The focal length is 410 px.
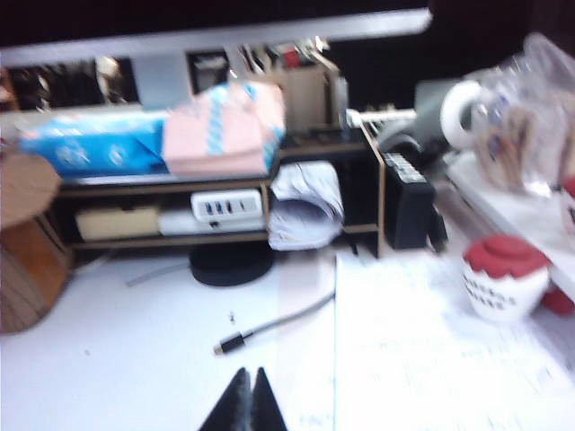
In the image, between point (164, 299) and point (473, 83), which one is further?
point (473, 83)

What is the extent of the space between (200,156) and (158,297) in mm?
158

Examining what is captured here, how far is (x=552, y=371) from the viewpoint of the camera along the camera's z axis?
309 mm

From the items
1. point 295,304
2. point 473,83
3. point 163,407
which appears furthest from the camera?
point 473,83

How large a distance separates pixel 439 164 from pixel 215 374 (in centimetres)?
48.2

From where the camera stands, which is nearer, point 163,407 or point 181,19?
point 163,407

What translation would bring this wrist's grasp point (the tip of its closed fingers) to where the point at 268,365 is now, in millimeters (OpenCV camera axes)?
(-11, 87, 242)

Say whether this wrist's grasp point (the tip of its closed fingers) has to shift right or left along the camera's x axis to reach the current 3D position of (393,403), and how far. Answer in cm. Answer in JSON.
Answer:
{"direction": "right", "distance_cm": 8.1}

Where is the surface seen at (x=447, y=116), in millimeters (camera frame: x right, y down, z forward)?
(209, -132, 551)

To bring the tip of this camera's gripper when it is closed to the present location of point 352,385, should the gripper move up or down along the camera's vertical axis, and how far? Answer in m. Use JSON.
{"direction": "down", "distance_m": 0.093}

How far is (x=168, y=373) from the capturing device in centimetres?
33.7

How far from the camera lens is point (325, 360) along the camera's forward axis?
336 millimetres

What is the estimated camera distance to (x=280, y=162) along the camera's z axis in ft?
1.715

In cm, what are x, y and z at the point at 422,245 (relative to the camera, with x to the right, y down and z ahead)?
(15.4, 3.7, 48.6)

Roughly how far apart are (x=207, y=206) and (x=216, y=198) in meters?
0.014

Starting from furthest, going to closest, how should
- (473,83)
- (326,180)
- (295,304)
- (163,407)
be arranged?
1. (473,83)
2. (326,180)
3. (295,304)
4. (163,407)

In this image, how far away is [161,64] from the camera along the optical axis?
53.6 centimetres

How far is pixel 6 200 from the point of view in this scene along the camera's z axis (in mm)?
340

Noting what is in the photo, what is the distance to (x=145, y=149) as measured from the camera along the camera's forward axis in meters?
0.452

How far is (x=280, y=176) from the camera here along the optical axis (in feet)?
1.538

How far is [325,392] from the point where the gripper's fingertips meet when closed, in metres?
0.234

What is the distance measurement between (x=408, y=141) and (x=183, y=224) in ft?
1.239

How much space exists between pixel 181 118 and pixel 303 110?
0.224m

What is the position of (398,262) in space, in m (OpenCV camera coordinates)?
(0.121, 0.055, 0.467)

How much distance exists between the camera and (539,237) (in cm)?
37.8

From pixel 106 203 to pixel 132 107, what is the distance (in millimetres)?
216

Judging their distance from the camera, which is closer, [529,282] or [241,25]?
[529,282]
